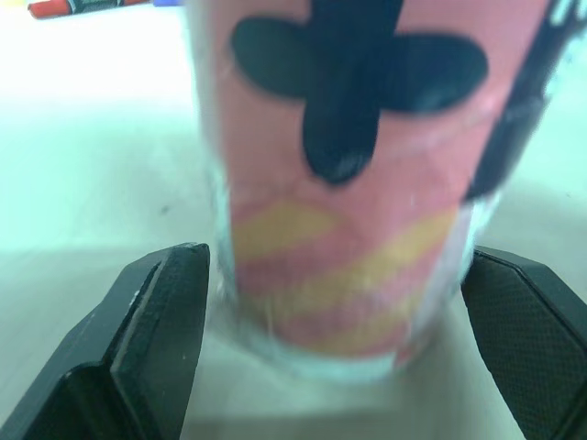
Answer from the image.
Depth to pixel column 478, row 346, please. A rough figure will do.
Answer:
about 8 cm
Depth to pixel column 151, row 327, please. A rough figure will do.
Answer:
about 6 cm
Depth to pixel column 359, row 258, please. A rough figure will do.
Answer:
about 6 cm
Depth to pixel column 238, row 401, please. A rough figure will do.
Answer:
about 8 cm
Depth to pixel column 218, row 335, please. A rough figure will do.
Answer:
about 10 cm
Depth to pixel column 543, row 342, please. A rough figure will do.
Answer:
about 6 cm
